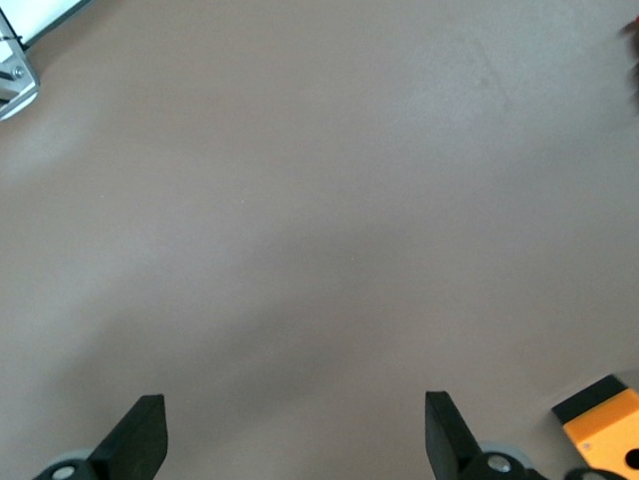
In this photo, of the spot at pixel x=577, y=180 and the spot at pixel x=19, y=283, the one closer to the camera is the spot at pixel x=577, y=180.
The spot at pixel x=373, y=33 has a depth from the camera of 16.5 inches.
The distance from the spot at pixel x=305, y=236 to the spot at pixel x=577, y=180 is 10.6 inches.
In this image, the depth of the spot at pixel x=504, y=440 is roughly 18.1 inches.
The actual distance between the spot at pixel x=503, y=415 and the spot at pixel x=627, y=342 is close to 5.6 inches.
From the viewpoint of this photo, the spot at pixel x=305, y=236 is 18.1 inches away.
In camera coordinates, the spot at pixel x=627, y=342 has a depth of 16.9 inches.
